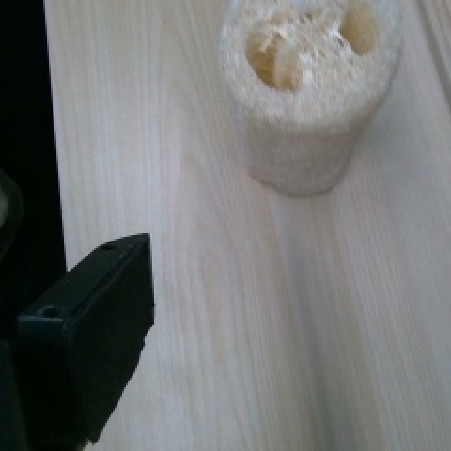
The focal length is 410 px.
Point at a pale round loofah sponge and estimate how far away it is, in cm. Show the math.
Location: (309, 51)
Edge pixels: (233, 97), (382, 97)
Span in the image = 382 - 233 = 149 px
True span: about 4.8 cm
Depth = focal length * true span / span in the image = 410 * 4.8 / 149 = 13.2 cm
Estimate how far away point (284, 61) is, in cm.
13.2
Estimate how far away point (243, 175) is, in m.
0.211
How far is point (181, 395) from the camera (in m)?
0.191
